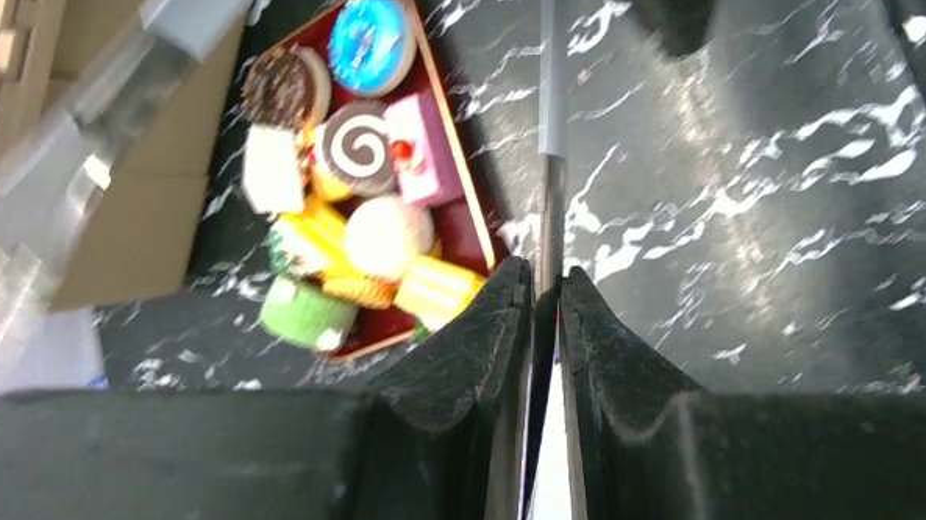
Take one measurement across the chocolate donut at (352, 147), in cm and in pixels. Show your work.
Physical size ≈ 5.9 cm
Edge pixels: (345, 106), (358, 194)
Size in pixels = √((358 − 345)² + (194 − 106)²) = 89 px
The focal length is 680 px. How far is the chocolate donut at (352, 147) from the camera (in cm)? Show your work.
Depth = focal length × physical size / size in pixels = 680 × 5.9 / 89 = 45.1 cm
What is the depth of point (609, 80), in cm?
40.8
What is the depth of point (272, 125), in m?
0.48
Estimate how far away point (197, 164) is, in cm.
54.1
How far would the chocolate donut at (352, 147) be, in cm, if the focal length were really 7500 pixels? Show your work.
Depth = focal length × physical size / size in pixels = 7500 × 5.9 / 89 = 497.2 cm
